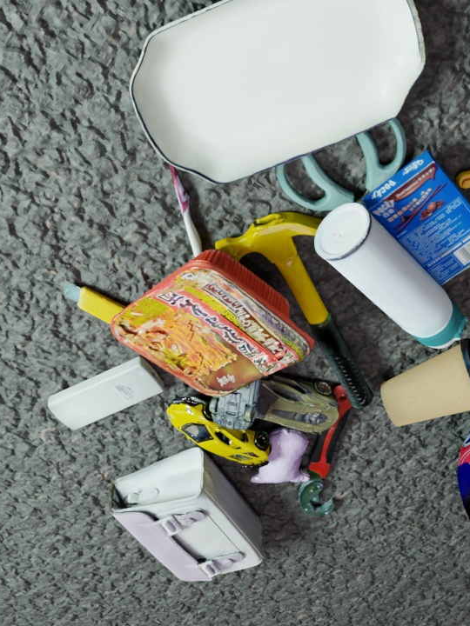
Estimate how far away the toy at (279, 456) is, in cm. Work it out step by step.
Edge pixels: (250, 478), (308, 478)
Actual size across the view ≈ 7.9 cm
Size in pixels = 308 - 250 = 58 px
Focal length ≈ 800 px
Depth = focal length × actual size / size in pixels = 800 × 7.9 / 58 = 109.0 cm
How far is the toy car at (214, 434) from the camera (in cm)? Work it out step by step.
Edge pixels: (167, 406), (268, 458)
Actual size across the view ≈ 14.4 cm
Size in pixels = √((268 - 167)² + (458 - 406)²) = 114 px
Depth = focal length × actual size / size in pixels = 800 × 14.4 / 114 = 101.1 cm
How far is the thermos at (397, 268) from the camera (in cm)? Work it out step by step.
Edge pixels: (326, 214), (454, 342)
Actual size across the view ≈ 19.8 cm
Size in pixels = √((454 - 326)² + (342 - 214)²) = 181 px
Depth = focal length × actual size / size in pixels = 800 × 19.8 / 181 = 87.5 cm
